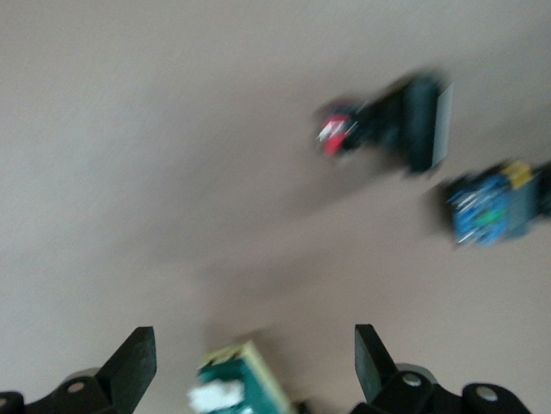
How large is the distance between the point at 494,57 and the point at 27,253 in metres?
0.349

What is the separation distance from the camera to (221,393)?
0.822 feet

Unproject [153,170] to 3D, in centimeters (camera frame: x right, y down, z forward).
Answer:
(-8.2, -2.5, 22.9)

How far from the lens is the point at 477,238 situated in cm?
19.7

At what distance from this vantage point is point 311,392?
31.1 cm

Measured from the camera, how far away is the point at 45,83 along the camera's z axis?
211 mm

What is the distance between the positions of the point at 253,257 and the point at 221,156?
7.9 cm

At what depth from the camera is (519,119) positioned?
7.59 inches

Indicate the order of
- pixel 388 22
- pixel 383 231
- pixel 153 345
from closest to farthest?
pixel 153 345 → pixel 388 22 → pixel 383 231

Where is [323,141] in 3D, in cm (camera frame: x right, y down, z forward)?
(2.9, -3.8, 20.0)

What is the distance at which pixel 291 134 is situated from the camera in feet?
0.688

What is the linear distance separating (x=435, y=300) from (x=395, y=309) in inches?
1.17

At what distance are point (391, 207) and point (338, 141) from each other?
6.4 centimetres

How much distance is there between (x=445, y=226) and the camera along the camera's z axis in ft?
0.739

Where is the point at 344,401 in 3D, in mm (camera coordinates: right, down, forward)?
(64, 180, 313)

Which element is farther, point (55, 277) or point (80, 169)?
point (55, 277)

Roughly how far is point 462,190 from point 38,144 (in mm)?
272

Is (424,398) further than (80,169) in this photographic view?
No

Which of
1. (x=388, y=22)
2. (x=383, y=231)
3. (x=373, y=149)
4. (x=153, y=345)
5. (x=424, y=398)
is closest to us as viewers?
(x=424, y=398)

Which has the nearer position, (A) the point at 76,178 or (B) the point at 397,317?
(A) the point at 76,178

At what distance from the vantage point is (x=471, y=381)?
28.7 cm

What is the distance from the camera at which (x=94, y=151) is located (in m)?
0.228

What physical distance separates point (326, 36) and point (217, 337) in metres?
0.244
